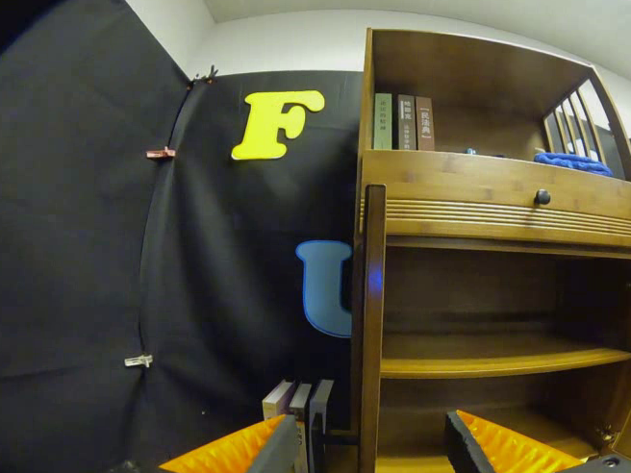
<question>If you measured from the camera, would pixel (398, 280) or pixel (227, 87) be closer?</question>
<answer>Pixel (398, 280) is closer to the camera.</answer>
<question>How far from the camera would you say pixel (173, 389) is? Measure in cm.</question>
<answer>I'd say 79.3 cm.</answer>
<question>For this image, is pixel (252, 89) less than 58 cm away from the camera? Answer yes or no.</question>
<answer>no</answer>
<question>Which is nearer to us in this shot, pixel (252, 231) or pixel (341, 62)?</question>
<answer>Pixel (252, 231) is closer to the camera.</answer>
